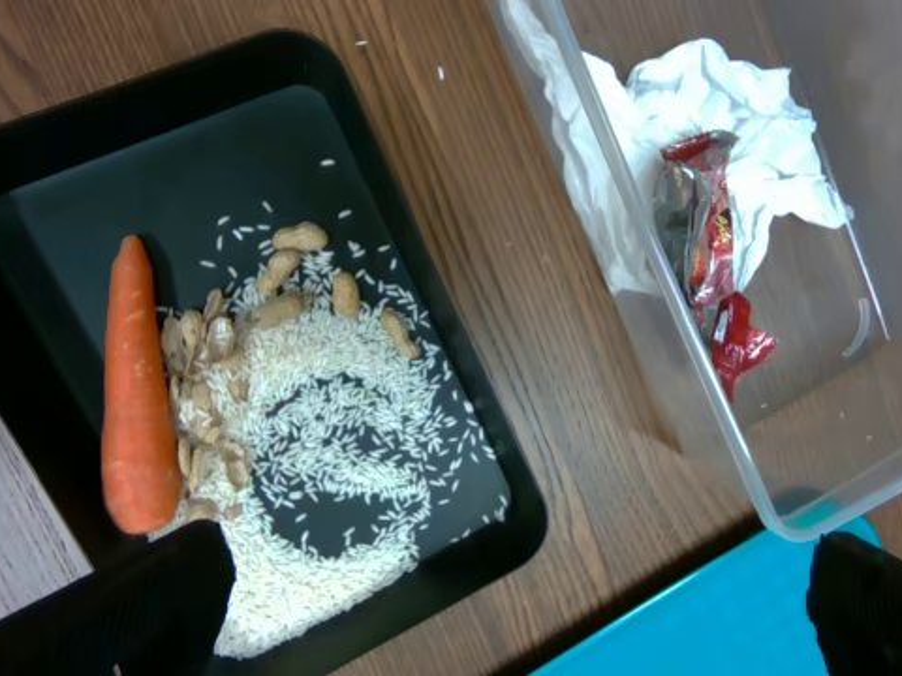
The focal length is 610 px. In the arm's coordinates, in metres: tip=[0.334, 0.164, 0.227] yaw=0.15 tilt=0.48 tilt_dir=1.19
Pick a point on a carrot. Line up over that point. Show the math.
Carrot: pixel (141, 479)
Spot straight below the gripper: (407, 383)
Offset right in the picture ≈ -0.118 m
Offset up in the picture ≈ -0.038 m
Picture right, in the arm's axes = (cos(yaw), sin(yaw)) = (cos(0.15), sin(0.15)) = (0.989, 0.149)
Picture up, in the arm's axes = (-sin(yaw), cos(yaw)) = (-0.149, 0.989)
Move = offset right × picture right + offset up × picture up = -0.118 × (0.989, 0.149) + (-0.038) × (-0.149, 0.989) = (-0.111, -0.055) m
New position = tip + move = (0.334, 0.164) + (-0.111, -0.055) = (0.223, 0.109) m
Length of the move = √((-0.111)² + (-0.055)²) = 0.124 m
Lined up to begin with (within 0.02 m)? 0.124 ≥ 0.02, so no
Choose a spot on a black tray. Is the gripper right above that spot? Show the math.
Black tray: pixel (25, 335)
Spot straight below the gripper: (407, 383)
Offset right in the picture ≈ -0.172 m
Offset up in the picture ≈ 0.025 m
Picture right, in the arm's axes = (cos(yaw), sin(yaw)) = (cos(0.15), sin(0.15)) = (0.989, 0.149)
Picture up, in the arm's axes = (-sin(yaw), cos(yaw)) = (-0.149, 0.989)
Move = offset right × picture right + offset up × picture up = -0.172 × (0.989, 0.149) + 0.025 × (-0.149, 0.989) = (-0.174, -0.001) m
New position = tip + move = (0.334, 0.164) + (-0.174, -0.001) = (0.160, 0.163) m
Length of the move = √((-0.174)² + (-0.001)²) = 0.174 m
Lined up (within 0.02 m)? 0.174 ≥ 0.02, so no
